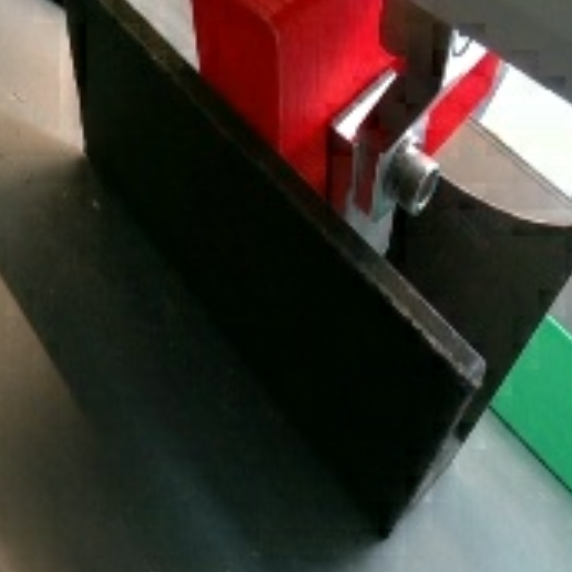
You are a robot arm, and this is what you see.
camera-nearest of the surface at x=128, y=543 and the surface at x=197, y=141	surface at x=128, y=543
the surface at x=417, y=420 depth (inches)	3.5
further back: the surface at x=450, y=463 or the surface at x=134, y=84	surface at x=450, y=463
the surface at x=337, y=507 camera range (inches)	4.2
sensor-to-surface at x=364, y=443 distance (inches)	4.1
real distance the surface at x=128, y=543 to the surface at x=450, y=463 (inches)	5.2
